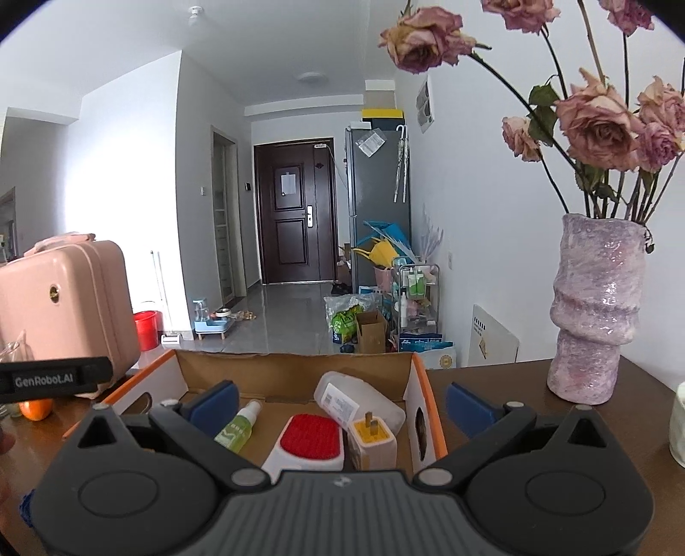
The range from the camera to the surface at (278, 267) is 15.1 ft.
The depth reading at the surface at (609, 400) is 1.0 ft.
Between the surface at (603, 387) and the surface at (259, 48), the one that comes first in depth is the surface at (603, 387).
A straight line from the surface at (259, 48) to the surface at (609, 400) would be 10.9 ft long.
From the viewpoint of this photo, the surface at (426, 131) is 6.0 ft away.
